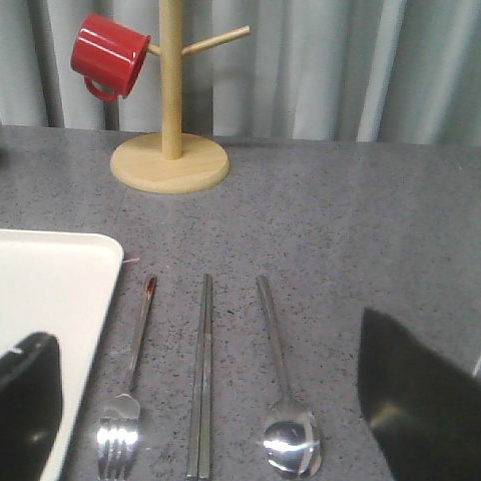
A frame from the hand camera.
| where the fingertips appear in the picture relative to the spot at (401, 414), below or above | Above. |
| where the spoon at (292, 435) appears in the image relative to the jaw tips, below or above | Below. |
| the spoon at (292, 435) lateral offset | 5.2cm to the right. |
